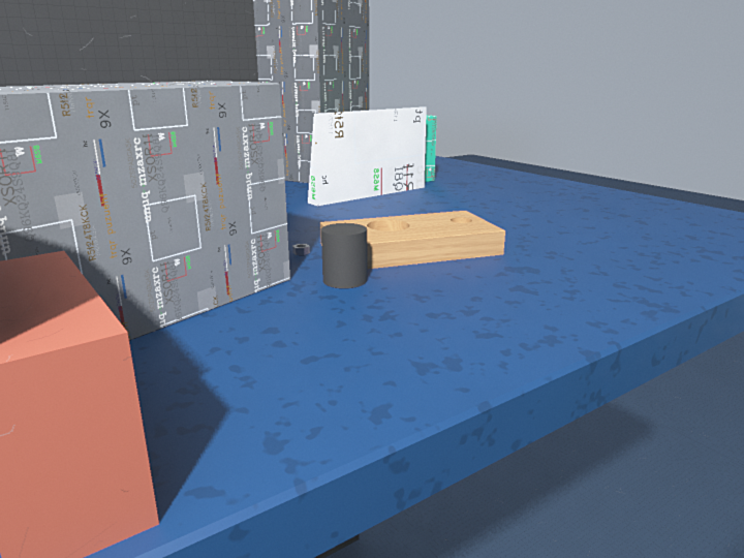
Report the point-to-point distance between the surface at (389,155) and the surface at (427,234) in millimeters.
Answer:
About 199 millimeters.
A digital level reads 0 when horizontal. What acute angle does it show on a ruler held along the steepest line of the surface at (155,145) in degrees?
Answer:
About 90°.
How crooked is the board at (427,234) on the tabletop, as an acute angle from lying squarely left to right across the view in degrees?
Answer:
About 18°.
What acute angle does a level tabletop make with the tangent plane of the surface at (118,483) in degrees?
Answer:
About 90°.
